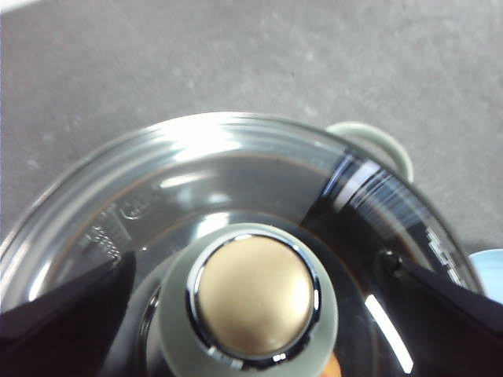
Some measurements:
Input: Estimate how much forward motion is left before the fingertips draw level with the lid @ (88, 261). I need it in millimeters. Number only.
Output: 52
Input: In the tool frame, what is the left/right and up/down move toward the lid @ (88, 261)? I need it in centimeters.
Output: left: 9.0, then down: 3.2
